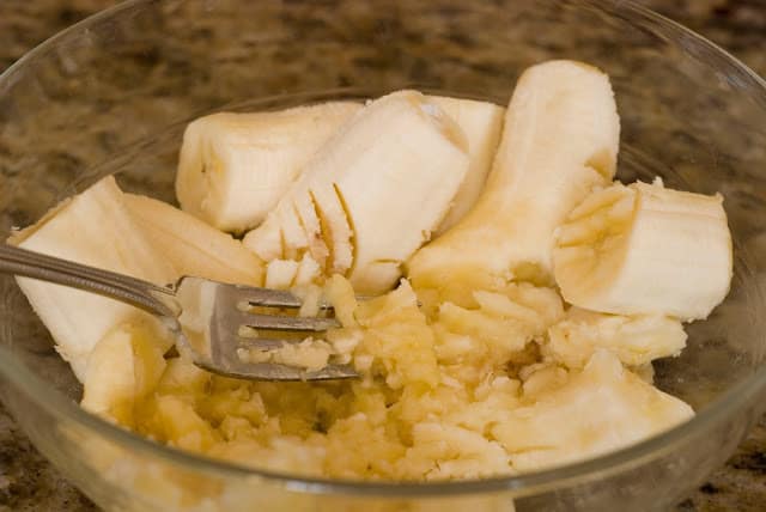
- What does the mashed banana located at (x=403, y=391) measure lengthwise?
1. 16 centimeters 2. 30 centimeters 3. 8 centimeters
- 1
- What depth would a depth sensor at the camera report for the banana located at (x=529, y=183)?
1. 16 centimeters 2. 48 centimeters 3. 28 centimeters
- 2
